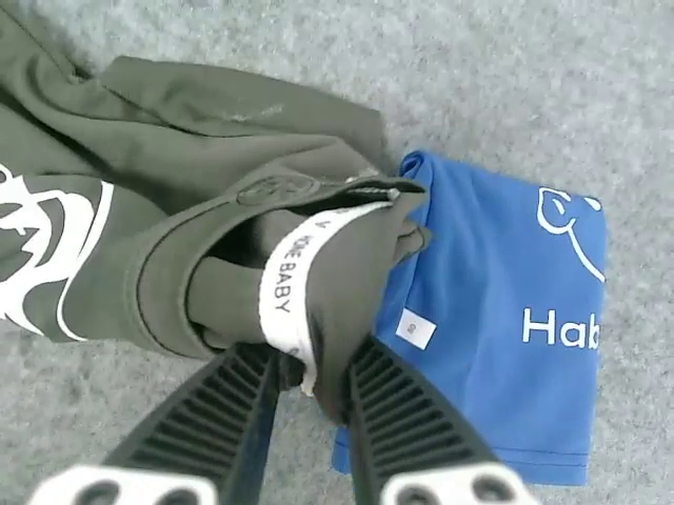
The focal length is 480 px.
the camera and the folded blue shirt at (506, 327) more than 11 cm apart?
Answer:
Yes
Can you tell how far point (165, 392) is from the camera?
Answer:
23.0 cm
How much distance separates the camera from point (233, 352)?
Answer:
11.0 cm
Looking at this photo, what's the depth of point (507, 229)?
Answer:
25.1 cm
